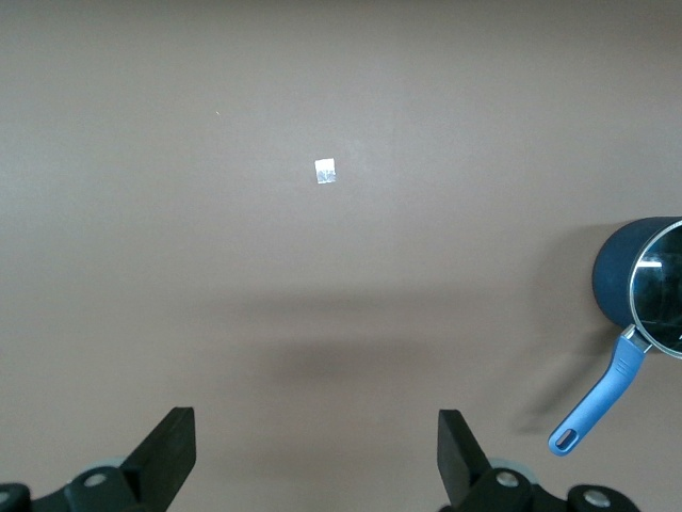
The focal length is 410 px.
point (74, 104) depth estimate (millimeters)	540
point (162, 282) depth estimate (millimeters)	564
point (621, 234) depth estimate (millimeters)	523
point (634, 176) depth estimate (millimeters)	535
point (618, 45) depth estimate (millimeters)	517
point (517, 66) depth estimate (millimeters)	523
